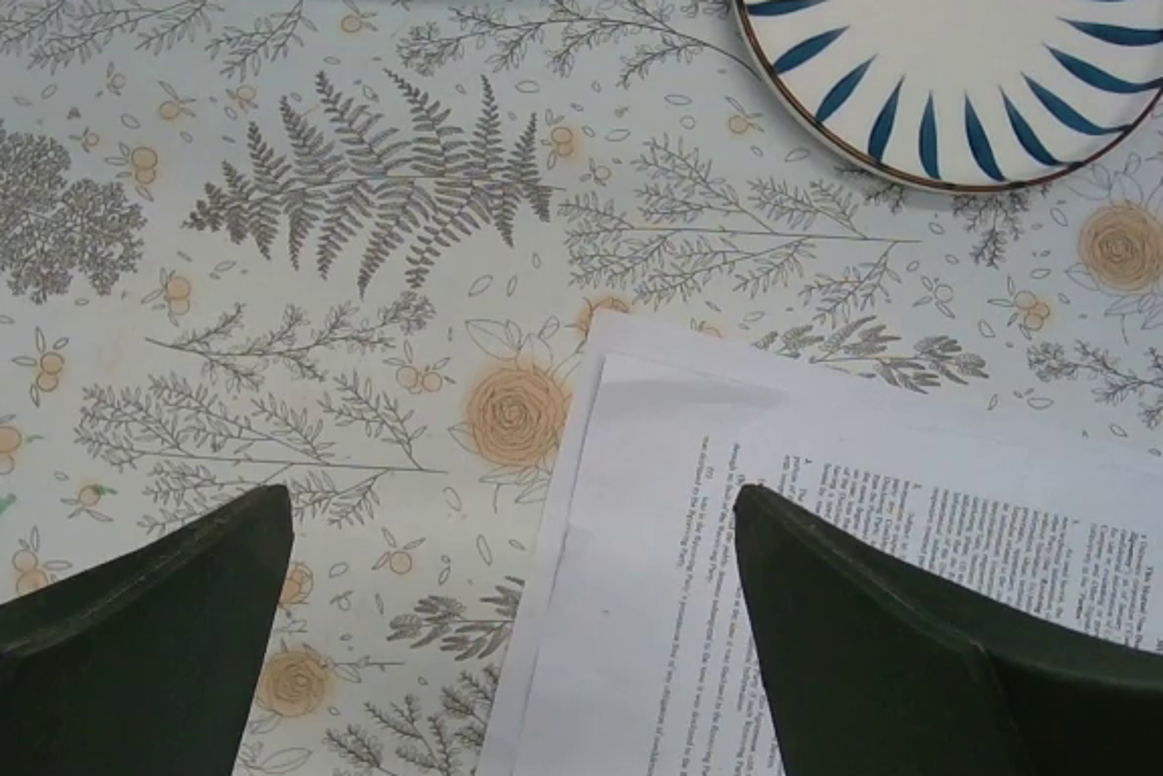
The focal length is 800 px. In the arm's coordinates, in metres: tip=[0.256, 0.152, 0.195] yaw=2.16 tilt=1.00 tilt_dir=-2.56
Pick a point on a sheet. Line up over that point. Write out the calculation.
Sheet: at (649, 766)
Going straight down, the gripper lands at: (511, 503)
Offset right in the image ≈ 0.056 m
Offset up in the image ≈ -0.106 m
Image right, in the arm's axes = (cos(yaw), sin(yaw)) = (cos(2.16), sin(2.16)) = (-0.556, 0.831)
Image up, in the arm's axes = (-sin(yaw), cos(yaw)) = (-0.831, -0.556)
Move = offset right × image right + offset up × image up = 0.056 × (-0.556, 0.831) + (-0.106) × (-0.831, -0.556) = (0.057, 0.105) m
Goal = tip + move = (0.256, 0.152) + (0.057, 0.105) = (0.313, 0.257) m
Length of the move = √(0.057² + 0.105²) = 0.119 m
Lined up already (within 0.02 m)? 0.119 ≥ 0.02, so no
